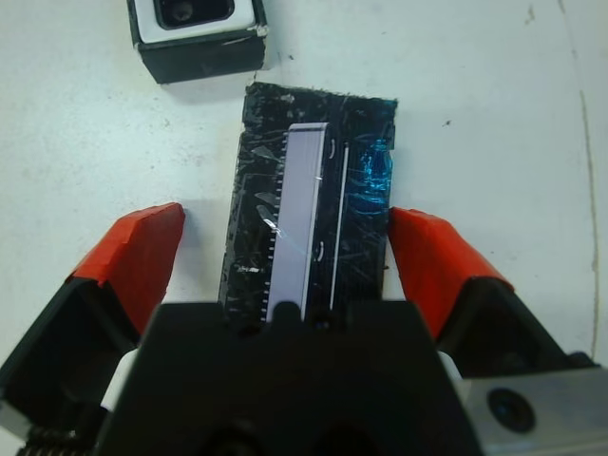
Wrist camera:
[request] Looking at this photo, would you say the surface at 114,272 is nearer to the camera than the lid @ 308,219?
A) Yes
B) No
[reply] A
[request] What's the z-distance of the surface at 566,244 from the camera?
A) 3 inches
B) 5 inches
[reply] B
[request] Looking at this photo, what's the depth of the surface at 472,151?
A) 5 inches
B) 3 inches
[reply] A
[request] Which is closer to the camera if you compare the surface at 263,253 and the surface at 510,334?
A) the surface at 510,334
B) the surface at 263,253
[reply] A
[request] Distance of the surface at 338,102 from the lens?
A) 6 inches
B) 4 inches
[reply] B
